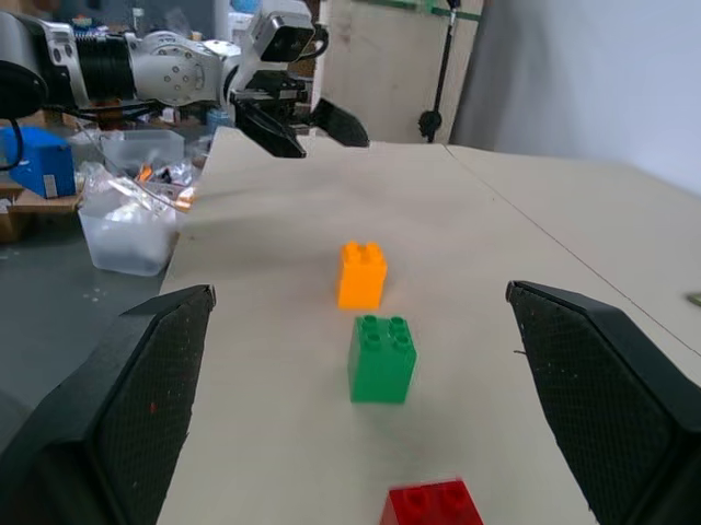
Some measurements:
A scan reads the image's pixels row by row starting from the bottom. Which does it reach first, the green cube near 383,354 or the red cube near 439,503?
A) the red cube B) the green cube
A
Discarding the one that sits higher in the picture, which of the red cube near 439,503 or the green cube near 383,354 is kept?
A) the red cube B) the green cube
A
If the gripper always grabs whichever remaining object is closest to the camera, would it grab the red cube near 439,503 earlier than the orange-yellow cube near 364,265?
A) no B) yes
B
